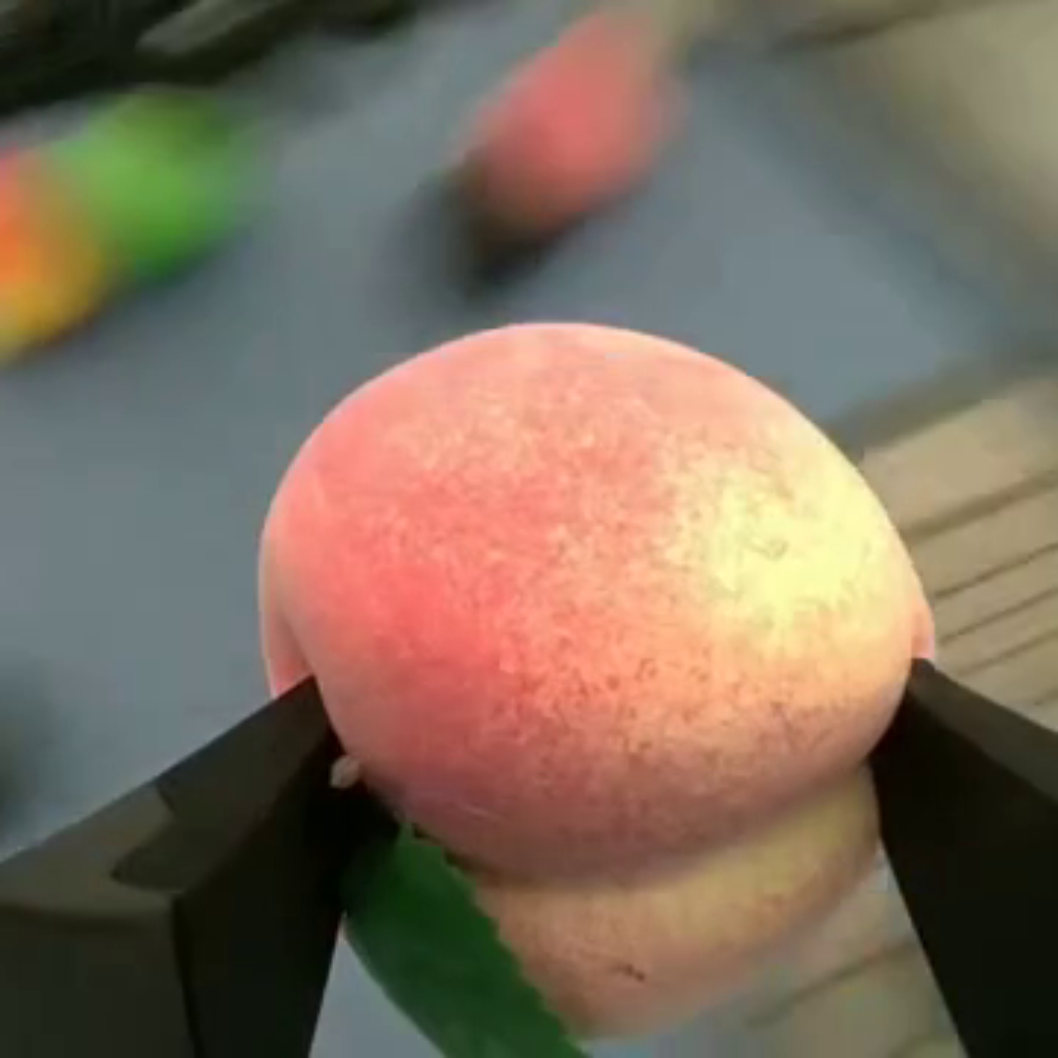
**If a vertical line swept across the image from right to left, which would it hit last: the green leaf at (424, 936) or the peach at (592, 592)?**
The green leaf

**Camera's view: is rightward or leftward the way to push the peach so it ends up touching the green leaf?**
Leftward

